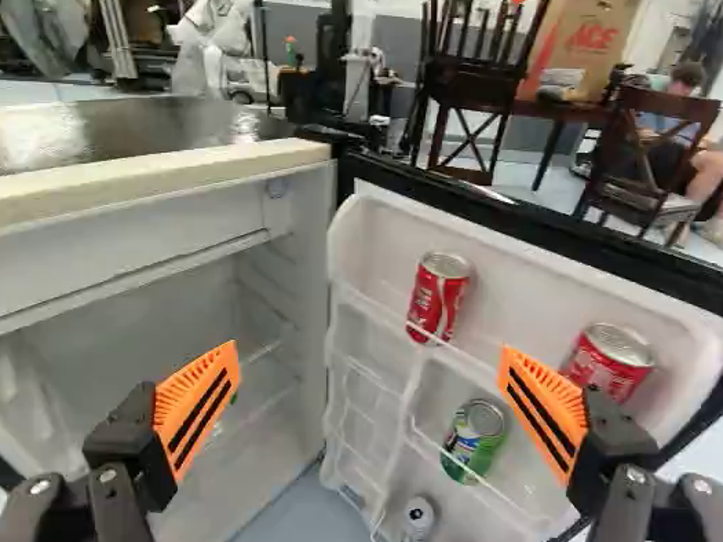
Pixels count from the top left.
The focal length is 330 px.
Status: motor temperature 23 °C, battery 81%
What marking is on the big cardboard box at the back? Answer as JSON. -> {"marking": "red ACE lettering"}
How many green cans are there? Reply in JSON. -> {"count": 1}
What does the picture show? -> Two orange gripper fingers reach toward an open mini fridge with drinks in its door, in a workshop-like room with chairs and a seated person behind.
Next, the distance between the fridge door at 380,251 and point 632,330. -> 287 millimeters
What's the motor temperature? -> The motor temperature is 23 °C.
